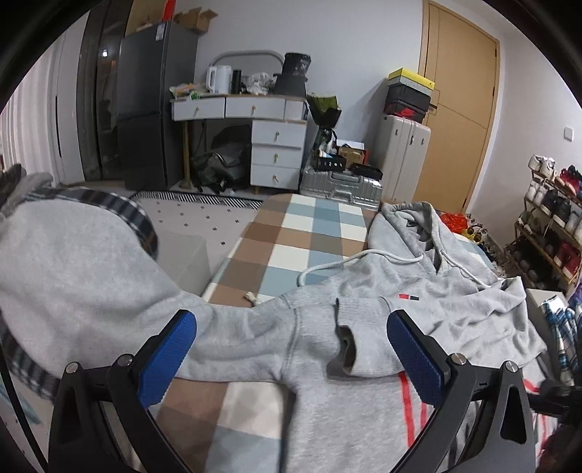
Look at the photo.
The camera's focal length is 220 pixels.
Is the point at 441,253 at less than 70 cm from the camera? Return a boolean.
true

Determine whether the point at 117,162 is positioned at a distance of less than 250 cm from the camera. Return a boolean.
true

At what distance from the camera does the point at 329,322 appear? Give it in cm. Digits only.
24.2

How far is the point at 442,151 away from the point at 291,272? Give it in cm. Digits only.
200.5

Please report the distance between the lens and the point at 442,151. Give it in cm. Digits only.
151.3

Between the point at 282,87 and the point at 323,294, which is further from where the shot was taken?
point at 282,87

